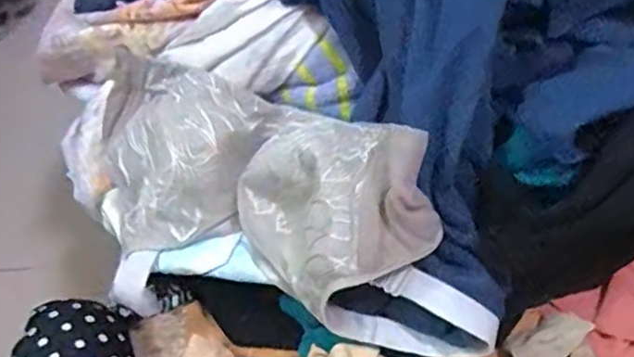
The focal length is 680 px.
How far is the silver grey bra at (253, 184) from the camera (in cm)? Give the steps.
Edge pixels: (102, 211), (438, 214)
True size ~ 29.1 cm
Size in the image = sqrt((438 - 102)**2 + (214 - 211)**2) = 336 px
Depth = focal length * true size / size in the image = 680 * 29.1 / 336 = 58.9 cm
